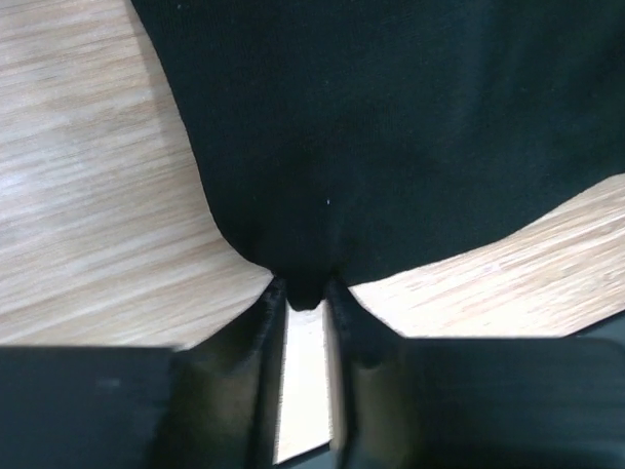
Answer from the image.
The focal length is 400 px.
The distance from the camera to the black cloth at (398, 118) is 0.139 metres.
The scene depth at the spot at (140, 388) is 0.032 metres.
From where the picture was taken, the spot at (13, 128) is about 0.112 metres away.
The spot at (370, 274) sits 0.162 metres from the camera.
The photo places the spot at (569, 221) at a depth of 0.190 metres.
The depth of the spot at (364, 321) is 0.098 metres.
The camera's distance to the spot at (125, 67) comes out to 0.113 metres.
